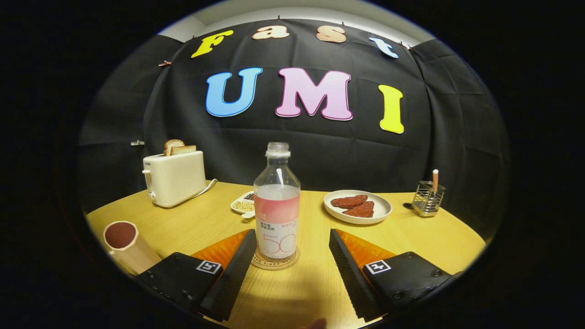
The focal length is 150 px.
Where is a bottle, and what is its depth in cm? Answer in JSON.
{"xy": [277, 185], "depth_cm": 15.2}
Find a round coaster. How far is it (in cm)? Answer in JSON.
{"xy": [261, 263], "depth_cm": 16.4}
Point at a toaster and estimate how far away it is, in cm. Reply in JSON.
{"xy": [173, 172], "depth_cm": 31.7}
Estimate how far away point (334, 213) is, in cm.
32.4
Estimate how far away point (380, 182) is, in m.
0.647
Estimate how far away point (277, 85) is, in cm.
58.0
